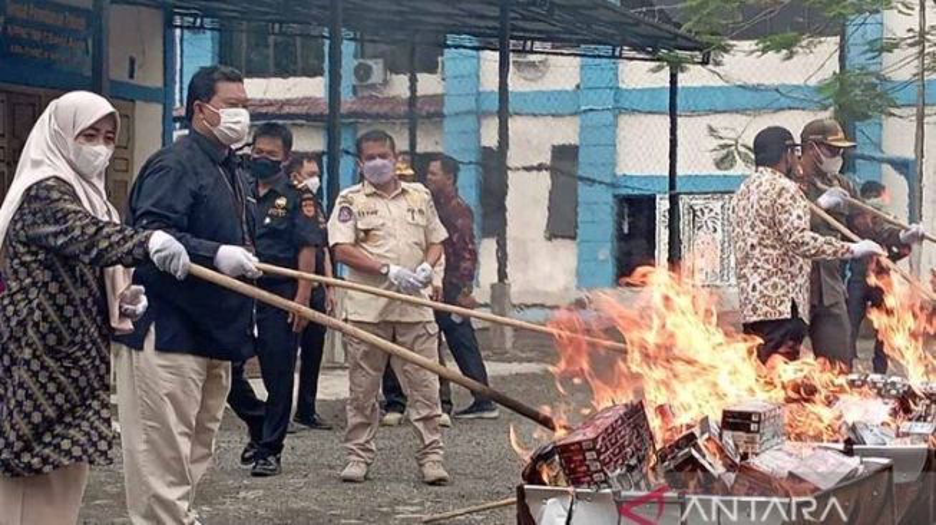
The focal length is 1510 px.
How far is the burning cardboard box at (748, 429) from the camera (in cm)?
497.7
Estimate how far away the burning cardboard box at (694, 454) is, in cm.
480.1
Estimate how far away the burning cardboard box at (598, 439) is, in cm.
471.9
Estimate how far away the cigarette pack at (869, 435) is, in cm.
542.2
